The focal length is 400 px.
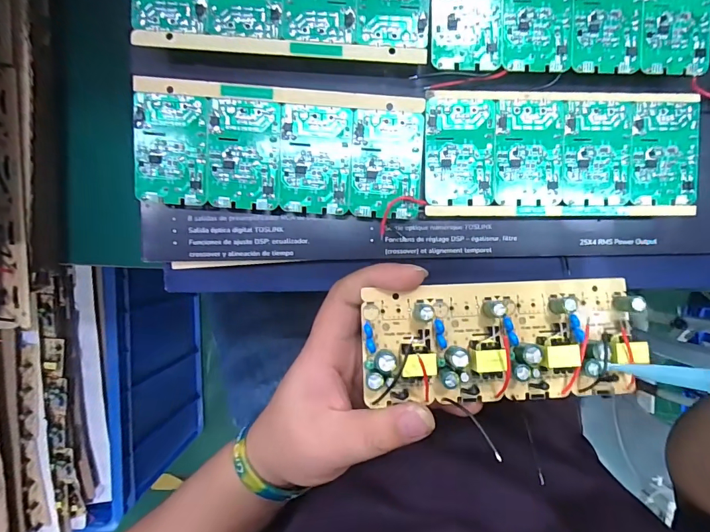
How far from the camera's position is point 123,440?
2.260 feet

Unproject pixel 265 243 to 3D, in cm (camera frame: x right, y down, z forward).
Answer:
(-4.6, -1.2, 21.4)

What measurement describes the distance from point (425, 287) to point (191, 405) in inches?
33.49

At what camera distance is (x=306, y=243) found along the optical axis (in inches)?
8.43

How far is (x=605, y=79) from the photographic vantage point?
0.186m

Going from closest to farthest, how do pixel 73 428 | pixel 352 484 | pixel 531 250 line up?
pixel 531 250, pixel 352 484, pixel 73 428

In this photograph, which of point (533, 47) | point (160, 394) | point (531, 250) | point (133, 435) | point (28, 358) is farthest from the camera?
point (160, 394)

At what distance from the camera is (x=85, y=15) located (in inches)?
11.24

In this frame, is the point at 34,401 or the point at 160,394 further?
the point at 160,394

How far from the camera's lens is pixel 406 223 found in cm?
21.1

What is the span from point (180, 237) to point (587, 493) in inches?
10.81

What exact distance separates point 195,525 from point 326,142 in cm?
23.7

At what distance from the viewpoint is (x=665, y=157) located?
0.610 ft

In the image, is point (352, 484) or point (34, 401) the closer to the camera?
point (352, 484)

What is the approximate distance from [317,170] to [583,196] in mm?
133

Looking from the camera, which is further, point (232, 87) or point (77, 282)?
point (77, 282)

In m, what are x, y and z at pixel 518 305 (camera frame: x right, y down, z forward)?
(0.083, 0.020, 0.195)

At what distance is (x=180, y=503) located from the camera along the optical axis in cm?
26.1

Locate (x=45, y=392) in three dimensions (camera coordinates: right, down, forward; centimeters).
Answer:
(-42.3, 17.4, 59.1)

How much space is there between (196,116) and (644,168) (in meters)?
0.221

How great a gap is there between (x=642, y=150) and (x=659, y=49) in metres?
0.049

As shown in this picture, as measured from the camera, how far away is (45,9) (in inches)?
10.28

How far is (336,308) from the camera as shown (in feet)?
0.666
